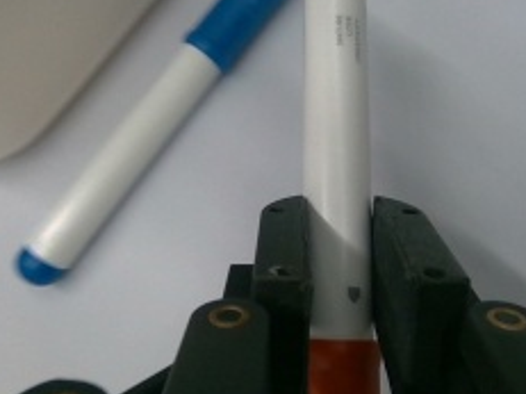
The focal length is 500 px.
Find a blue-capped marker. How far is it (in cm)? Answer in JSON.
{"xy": [219, 37], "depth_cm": 15.9}
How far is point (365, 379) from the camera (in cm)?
8.6
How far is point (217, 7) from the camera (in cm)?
16.2
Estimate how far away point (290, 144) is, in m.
0.16
